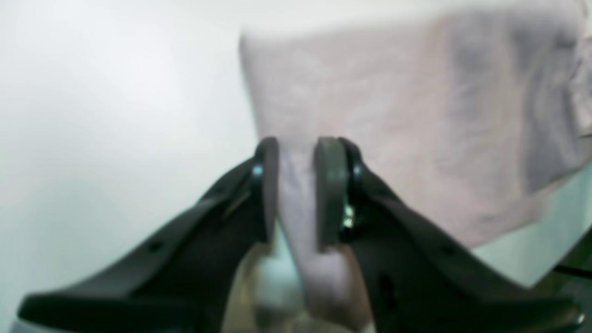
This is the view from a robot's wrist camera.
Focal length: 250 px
The point at column 319, row 25 is it farther from camera than the point at column 120, row 235? True or false?
true
What's the length of the vector from the point at column 48, row 218 to the point at column 152, row 60?
about 3.0 inches
What's the 3D distance the point at column 319, row 25 to the point at column 120, row 235?
about 5.4 inches
Distance from the point at column 272, row 260 to the point at column 134, row 143?
about 3.2 inches
